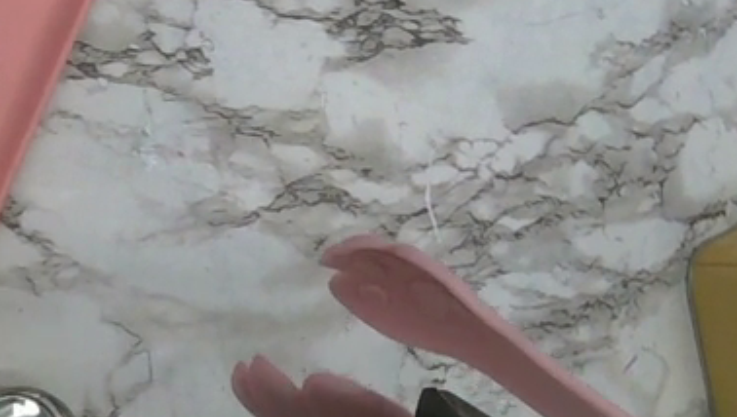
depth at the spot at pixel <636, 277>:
44.2 cm
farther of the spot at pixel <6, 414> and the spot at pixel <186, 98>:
The spot at pixel <186, 98>
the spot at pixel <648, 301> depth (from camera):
44.6 cm
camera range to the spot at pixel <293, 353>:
33.3 cm
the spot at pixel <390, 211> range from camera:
36.2 cm
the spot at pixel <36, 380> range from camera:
27.5 cm
